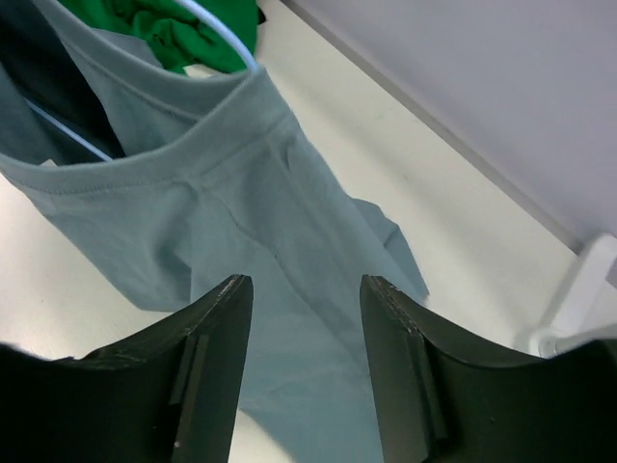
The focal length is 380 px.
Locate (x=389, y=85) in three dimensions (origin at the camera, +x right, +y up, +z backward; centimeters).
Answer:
(12.7, 21.6, -56.5)

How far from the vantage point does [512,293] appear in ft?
1.46

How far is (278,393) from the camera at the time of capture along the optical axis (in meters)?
0.35

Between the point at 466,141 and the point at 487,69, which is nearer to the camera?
the point at 487,69

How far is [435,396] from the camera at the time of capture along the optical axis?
64mm

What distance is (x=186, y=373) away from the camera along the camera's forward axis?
0.239ft

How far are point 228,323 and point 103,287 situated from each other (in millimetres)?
344

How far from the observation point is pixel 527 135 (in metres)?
0.47

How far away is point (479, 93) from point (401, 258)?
24.5 centimetres

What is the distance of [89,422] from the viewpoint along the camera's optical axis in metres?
0.05

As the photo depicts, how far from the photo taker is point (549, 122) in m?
0.44

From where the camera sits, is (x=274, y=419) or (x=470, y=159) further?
(x=470, y=159)

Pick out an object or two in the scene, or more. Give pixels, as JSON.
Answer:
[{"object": "t-shirt", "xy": [241, 193]}]

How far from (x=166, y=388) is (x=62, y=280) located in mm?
401

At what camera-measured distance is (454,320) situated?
0.42m

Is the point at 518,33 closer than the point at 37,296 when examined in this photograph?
No

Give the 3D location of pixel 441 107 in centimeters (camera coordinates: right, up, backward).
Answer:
(19.4, 17.5, -54.0)

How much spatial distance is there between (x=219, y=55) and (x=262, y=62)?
64 mm
